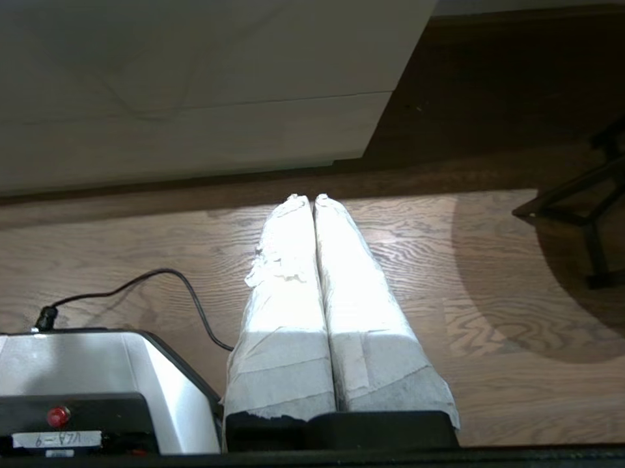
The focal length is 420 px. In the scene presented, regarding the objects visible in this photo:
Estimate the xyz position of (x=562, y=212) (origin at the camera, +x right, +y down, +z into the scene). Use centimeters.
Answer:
(56.8, -5.0, 100.9)

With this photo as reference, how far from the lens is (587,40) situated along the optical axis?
1.140 meters

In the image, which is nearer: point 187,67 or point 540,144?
point 187,67

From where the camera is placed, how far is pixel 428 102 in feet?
3.461

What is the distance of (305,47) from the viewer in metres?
0.511

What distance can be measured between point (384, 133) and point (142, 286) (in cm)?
66.1

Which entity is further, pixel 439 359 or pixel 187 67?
pixel 439 359

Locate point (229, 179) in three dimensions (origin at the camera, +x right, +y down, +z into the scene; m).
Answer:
(-0.194, -0.127, 0.961)

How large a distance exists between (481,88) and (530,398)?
73.0cm

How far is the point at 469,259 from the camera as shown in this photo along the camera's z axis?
3.213 ft

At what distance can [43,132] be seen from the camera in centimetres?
61.1

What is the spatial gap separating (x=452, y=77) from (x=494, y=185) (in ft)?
0.964

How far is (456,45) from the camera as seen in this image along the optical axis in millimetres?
1099

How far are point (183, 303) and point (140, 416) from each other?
307 mm

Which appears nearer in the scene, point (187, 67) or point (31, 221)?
point (187, 67)

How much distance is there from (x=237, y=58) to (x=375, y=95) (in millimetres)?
236

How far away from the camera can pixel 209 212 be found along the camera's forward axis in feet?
3.082

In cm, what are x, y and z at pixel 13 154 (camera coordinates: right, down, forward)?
(-50.5, -13.5, 66.1)

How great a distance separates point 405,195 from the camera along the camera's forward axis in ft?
3.267

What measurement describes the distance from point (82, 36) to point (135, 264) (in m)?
0.559

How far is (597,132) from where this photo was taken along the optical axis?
107.8cm
